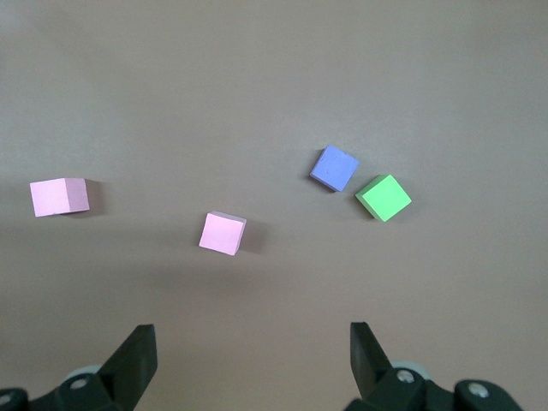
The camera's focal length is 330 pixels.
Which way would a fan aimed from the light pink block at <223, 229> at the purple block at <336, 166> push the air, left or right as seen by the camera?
right
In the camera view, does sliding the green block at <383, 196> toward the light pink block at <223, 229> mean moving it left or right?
left
